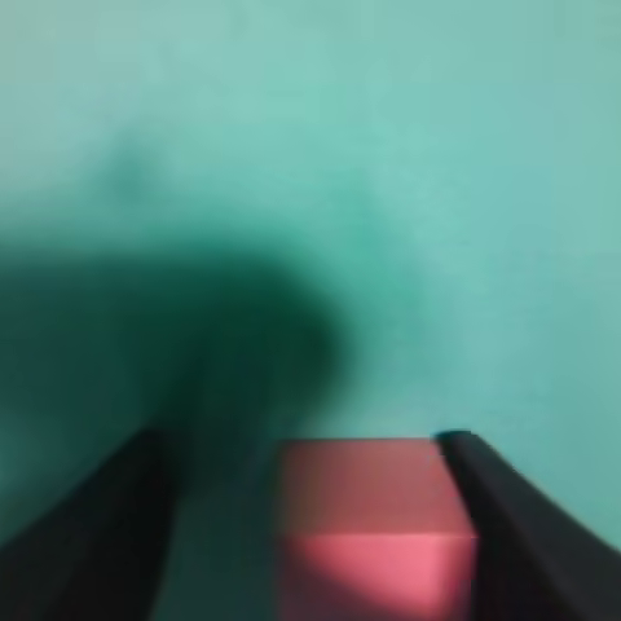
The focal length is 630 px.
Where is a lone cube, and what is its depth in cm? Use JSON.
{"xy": [373, 524], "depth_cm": 9.7}
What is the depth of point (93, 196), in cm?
10.9
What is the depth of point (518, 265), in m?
0.113
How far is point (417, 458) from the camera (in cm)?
11.4
